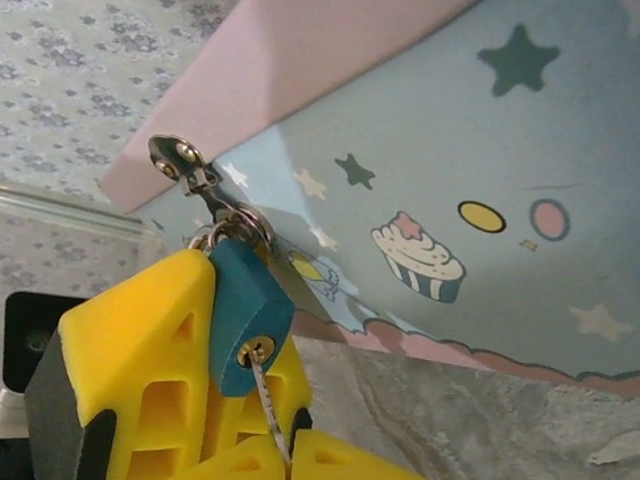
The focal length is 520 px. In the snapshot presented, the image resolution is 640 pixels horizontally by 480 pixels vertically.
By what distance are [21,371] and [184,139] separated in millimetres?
113

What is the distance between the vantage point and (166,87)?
1.988ft

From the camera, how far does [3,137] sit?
67.0cm

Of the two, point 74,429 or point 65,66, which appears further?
point 65,66

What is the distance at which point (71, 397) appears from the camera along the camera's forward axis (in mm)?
96

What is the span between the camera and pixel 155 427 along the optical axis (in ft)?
0.32

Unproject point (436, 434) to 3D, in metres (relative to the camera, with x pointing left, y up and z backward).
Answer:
(-0.044, -0.074, -0.195)

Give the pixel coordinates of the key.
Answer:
(269, 405)

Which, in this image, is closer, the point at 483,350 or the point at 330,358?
the point at 483,350

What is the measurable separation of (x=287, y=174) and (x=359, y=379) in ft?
0.56

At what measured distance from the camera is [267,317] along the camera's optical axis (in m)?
0.10

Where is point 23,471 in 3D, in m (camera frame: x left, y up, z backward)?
(0.081, -0.063, -0.131)

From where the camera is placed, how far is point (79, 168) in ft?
2.42

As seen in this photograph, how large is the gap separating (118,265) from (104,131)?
0.25m

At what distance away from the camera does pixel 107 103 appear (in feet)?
2.05

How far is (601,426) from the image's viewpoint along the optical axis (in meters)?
0.15

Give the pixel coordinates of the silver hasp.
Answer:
(177, 160)

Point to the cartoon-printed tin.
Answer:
(544, 123)

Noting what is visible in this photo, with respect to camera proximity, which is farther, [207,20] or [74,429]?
[207,20]

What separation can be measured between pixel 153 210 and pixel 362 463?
4.19 inches
